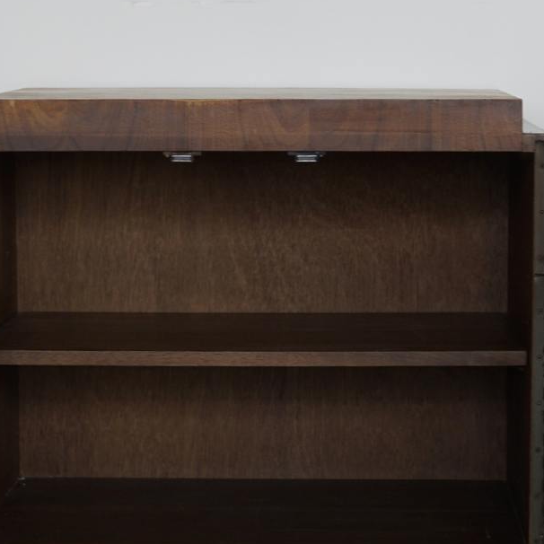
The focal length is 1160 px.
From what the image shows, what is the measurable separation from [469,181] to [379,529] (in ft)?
2.28

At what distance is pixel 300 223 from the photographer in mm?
2265

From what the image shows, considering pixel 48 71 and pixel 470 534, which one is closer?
pixel 470 534

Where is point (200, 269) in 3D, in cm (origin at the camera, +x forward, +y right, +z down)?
(227, -14, 0)

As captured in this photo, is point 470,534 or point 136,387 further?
point 136,387

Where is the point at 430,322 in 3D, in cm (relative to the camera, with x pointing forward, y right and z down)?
(214, 29, 9)

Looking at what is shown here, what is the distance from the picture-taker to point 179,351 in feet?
6.11

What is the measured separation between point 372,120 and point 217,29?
67 cm

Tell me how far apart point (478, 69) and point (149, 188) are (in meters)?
0.70

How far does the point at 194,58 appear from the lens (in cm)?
235

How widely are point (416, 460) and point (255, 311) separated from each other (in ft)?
1.43

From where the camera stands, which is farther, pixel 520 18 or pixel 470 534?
pixel 520 18

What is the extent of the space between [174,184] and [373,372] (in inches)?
21.2

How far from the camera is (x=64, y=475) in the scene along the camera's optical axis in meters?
2.32

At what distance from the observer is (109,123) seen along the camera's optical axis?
1799 mm

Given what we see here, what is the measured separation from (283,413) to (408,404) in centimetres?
25

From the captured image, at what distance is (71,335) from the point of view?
2.02 metres

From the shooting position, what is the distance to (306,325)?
2.13 m

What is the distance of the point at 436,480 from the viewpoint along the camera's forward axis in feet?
7.50

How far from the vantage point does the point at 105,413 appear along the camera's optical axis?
91.0 inches

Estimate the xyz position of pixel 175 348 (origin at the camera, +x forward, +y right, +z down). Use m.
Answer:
(1.89, -0.16, 0.13)
